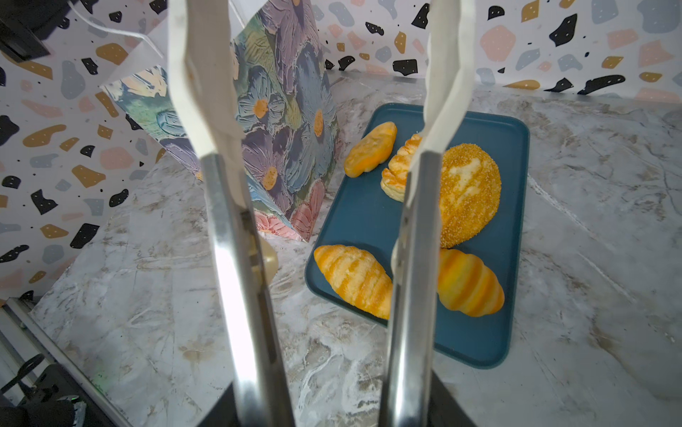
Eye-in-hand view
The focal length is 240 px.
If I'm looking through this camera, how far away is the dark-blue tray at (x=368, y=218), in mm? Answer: About 387 mm.
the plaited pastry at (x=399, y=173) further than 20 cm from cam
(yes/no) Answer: Yes.
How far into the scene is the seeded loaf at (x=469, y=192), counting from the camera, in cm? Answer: About 30.7 cm.
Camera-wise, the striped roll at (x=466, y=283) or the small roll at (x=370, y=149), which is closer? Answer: The striped roll.
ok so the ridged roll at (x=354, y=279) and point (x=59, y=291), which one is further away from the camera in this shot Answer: Point (x=59, y=291).
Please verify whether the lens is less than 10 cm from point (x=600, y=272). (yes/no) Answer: No.
